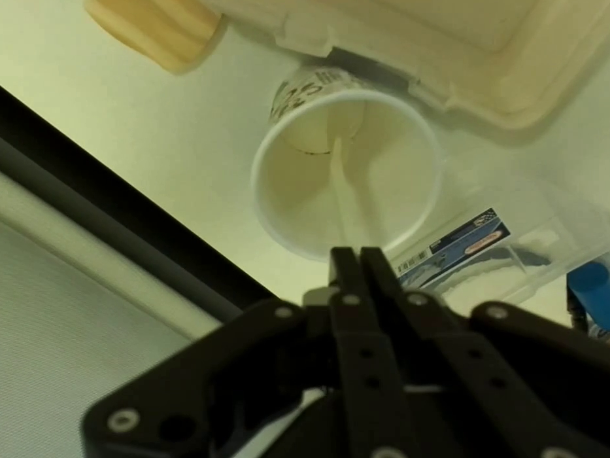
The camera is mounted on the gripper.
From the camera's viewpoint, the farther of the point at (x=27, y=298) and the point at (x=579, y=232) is the point at (x=579, y=232).
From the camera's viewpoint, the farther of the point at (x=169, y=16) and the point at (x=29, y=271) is the point at (x=29, y=271).
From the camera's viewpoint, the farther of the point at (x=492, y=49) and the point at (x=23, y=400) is the point at (x=492, y=49).
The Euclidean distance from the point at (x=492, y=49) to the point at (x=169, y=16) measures 19.7 cm.
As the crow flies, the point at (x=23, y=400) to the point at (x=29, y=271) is 9.3 cm.
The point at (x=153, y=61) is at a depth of 29.0 cm.
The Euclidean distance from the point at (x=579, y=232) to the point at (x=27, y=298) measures 41.1 cm.
